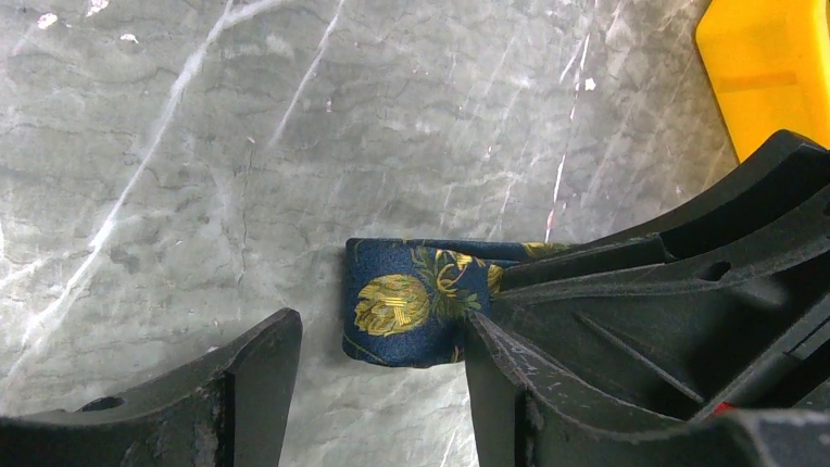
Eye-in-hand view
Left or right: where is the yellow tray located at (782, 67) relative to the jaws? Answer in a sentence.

To center on the yellow tray, the arm must translate right.

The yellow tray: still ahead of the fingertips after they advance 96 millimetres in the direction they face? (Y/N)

Y

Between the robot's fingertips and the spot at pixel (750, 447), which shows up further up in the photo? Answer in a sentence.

In the photo, the robot's fingertips appear further up.

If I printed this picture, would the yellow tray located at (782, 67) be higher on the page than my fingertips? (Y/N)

Y.

